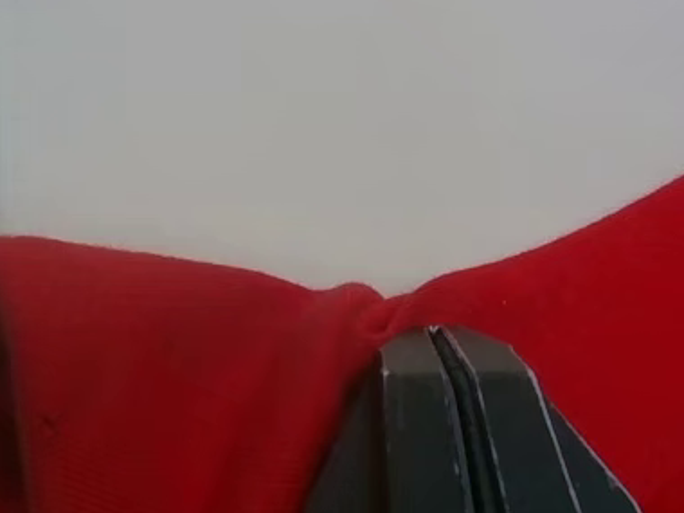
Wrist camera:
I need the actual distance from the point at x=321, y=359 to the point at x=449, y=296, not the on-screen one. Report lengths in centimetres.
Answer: That's roughly 2.8 centimetres.
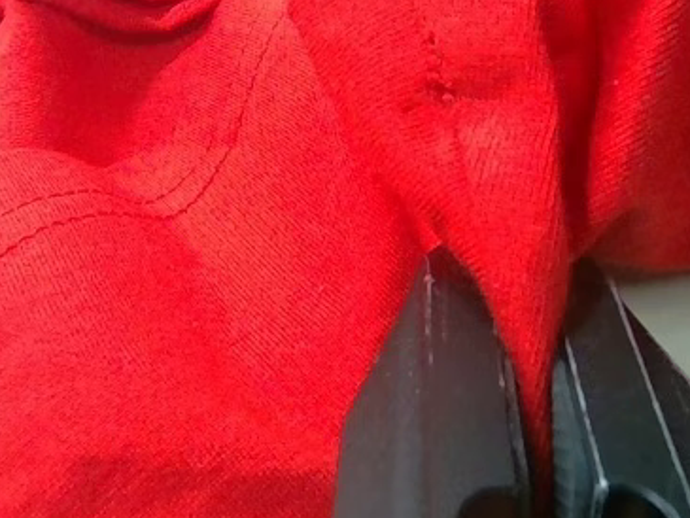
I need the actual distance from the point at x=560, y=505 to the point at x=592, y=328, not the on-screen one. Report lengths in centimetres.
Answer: That's roughly 1.6 centimetres.
